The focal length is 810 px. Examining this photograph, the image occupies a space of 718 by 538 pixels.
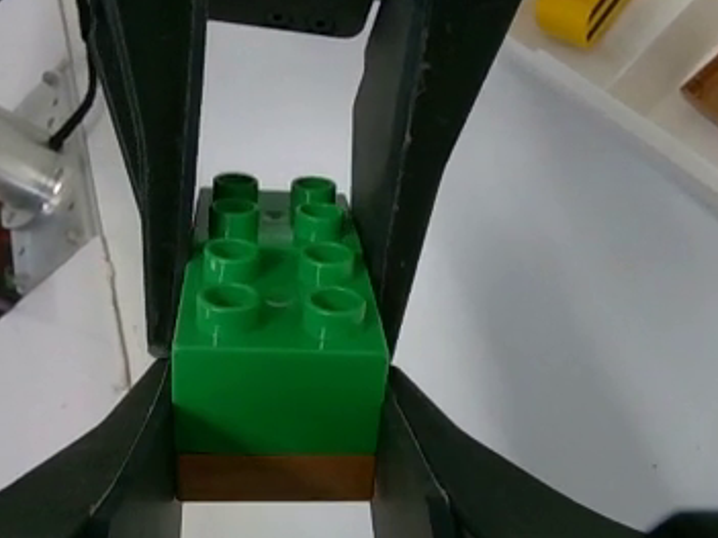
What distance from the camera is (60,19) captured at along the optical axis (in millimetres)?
692

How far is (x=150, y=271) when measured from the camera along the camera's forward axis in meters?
0.135

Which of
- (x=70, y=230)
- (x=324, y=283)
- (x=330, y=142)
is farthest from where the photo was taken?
(x=70, y=230)

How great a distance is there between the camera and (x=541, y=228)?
373 mm

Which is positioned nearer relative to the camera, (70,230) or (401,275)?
(401,275)

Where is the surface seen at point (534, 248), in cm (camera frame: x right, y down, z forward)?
(7.8, -0.9, 37.0)

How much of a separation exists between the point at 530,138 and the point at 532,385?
0.394 feet

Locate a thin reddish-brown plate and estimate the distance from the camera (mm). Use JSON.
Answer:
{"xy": [279, 477], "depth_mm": 124}

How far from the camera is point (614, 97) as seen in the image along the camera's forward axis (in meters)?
0.337

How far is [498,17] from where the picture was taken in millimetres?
127

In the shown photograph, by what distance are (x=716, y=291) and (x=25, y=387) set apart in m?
0.439

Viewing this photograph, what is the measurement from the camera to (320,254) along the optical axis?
139 mm

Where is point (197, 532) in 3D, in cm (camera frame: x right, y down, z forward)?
(-8.6, 14.0, 42.2)

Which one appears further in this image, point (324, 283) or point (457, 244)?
point (457, 244)

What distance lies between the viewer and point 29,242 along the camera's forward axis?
1.965 ft

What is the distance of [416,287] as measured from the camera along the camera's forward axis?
15.73 inches

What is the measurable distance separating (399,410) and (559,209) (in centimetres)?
27.0

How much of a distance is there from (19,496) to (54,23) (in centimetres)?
69.9
